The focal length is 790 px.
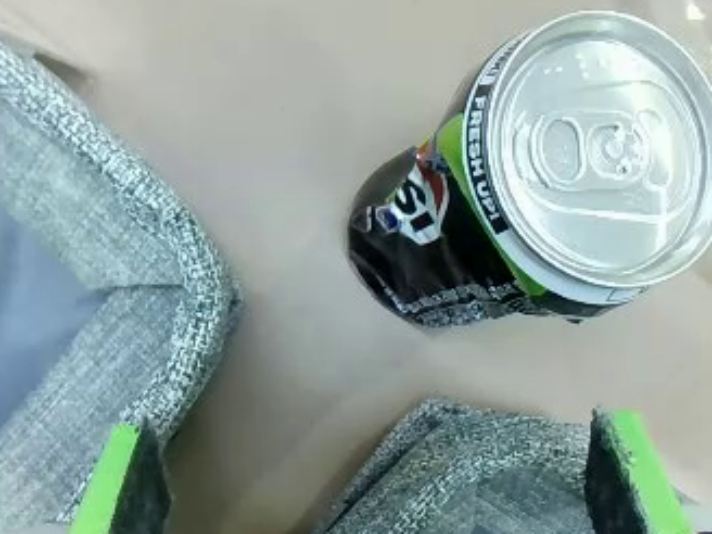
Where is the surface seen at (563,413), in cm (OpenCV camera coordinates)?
(7.3, 5.2, 26.8)

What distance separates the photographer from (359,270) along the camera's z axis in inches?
10.28

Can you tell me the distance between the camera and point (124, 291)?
0.23m

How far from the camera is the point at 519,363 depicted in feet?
0.88

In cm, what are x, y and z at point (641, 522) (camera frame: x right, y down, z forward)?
(4.1, 3.7, 10.5)

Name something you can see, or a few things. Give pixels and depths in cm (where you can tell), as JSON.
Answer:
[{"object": "black can", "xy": [550, 205], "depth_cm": 13.8}, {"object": "basket", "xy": [465, 450]}, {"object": "like grey tray", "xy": [94, 218]}]

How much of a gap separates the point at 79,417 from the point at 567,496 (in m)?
0.16

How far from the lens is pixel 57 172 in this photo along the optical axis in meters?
0.21

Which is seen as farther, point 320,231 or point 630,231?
point 320,231

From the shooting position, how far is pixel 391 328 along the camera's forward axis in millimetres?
261

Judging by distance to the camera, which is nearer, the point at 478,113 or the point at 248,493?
the point at 478,113

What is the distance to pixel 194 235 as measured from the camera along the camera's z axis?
15.7 centimetres

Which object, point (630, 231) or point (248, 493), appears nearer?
point (630, 231)

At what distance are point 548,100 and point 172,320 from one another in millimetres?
129

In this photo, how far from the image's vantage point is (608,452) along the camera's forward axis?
124 mm

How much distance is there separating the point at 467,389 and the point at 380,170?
0.08 meters

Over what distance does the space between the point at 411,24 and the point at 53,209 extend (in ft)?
0.46

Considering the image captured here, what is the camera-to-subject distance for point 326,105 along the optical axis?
26.5 centimetres
